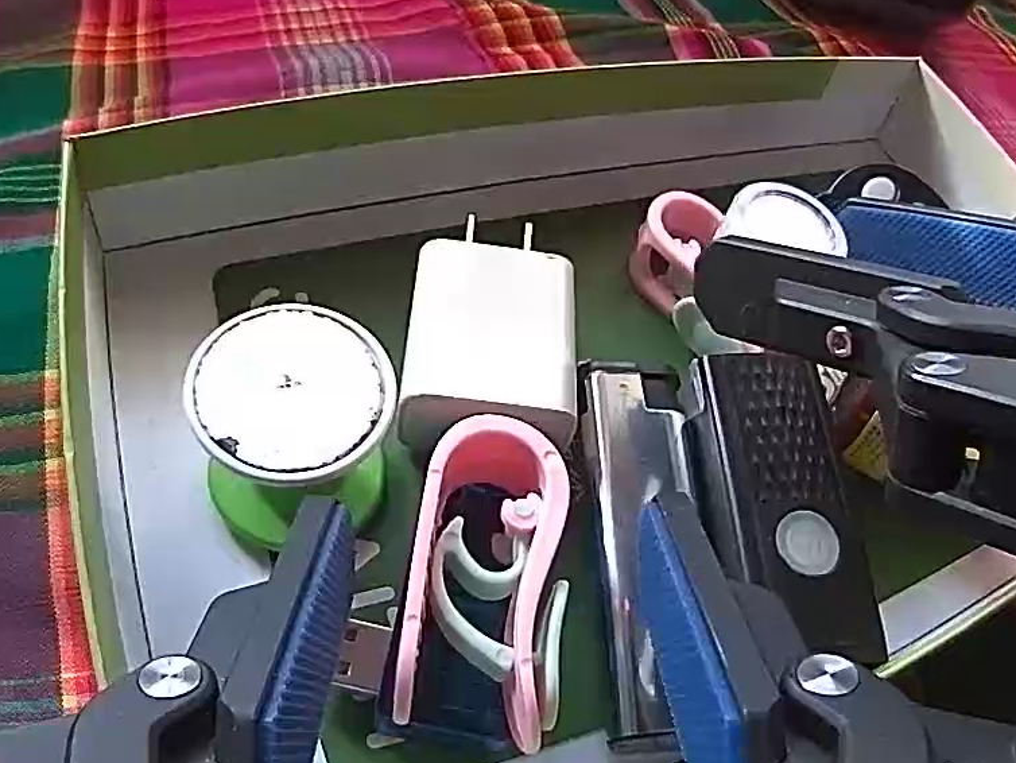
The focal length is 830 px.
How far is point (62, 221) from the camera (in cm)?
14.0
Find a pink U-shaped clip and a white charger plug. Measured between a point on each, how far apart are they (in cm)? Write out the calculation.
Pink U-shaped clip: pixel (681, 224), depth ~ 19.3 cm
White charger plug: pixel (493, 309), depth ~ 16.0 cm
Offset in the image plane ~ 4.9 cm
Depth offset = 19.3 - 16.0 = 3.3 cm
Straight-line distance = sqrt(offset in the image plane**2 + depth offset**2) = sqrt(4.9**2 + 3.3**2) = 5.9 cm
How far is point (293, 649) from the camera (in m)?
0.084
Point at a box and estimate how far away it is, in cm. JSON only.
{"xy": [194, 219], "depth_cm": 18.2}
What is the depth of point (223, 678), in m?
0.078
